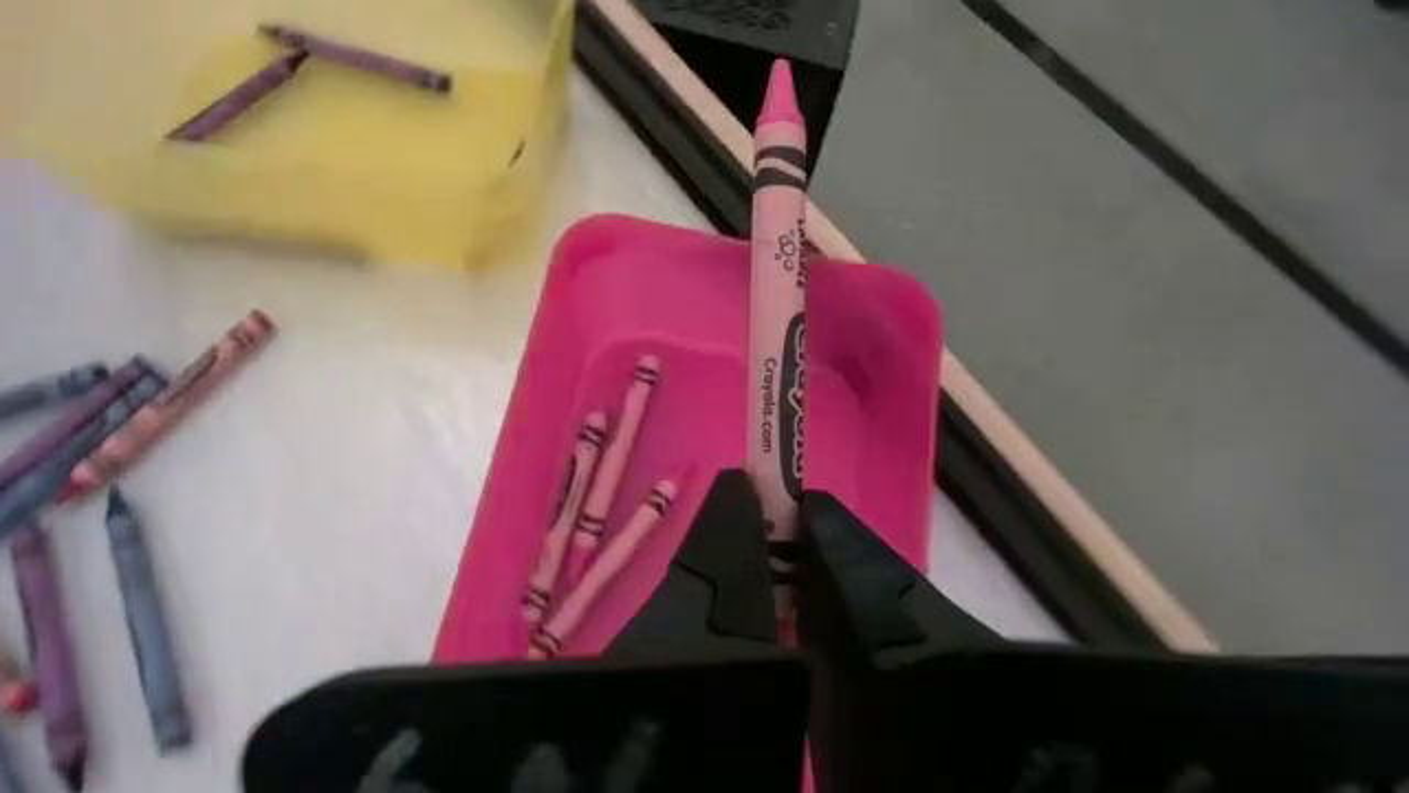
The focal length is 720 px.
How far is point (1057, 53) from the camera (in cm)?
158.2
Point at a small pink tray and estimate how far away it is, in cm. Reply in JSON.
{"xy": [643, 296], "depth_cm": 26.7}
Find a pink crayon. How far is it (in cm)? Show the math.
Location: (588, 529)
Edge pixels: (570, 583), (651, 354)
Size in pixels = √((651 − 570)² + (583 − 354)²) = 243 px
Real size ≈ 8.9 cm
Depth = focal length × real size / size in pixels = 720 × 8.9 / 243 = 26.4 cm
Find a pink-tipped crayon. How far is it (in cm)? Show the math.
Location: (595, 428)
Edge pixels: (529, 623), (600, 410)
Size in pixels = √((600 − 529)² + (623 − 410)²) = 225 px
Real size ≈ 7.8 cm
Depth = focal length × real size / size in pixels = 720 × 7.8 / 225 = 25.0 cm
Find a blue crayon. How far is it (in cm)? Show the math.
Location: (148, 631)
Edge pixels: (116, 487), (175, 747)
Size in pixels = √((175 − 116)² + (747 − 487)²) = 267 px
Real size ≈ 9.2 cm
Depth = focal length × real size / size in pixels = 720 × 9.2 / 267 = 24.8 cm
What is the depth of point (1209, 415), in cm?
125.5
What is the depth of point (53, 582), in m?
0.24
